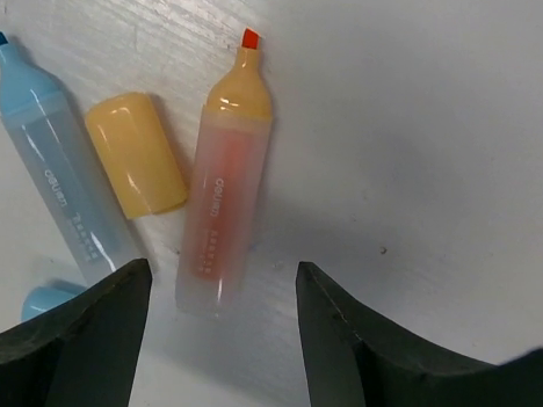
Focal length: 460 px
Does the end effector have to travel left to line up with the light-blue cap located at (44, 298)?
Yes
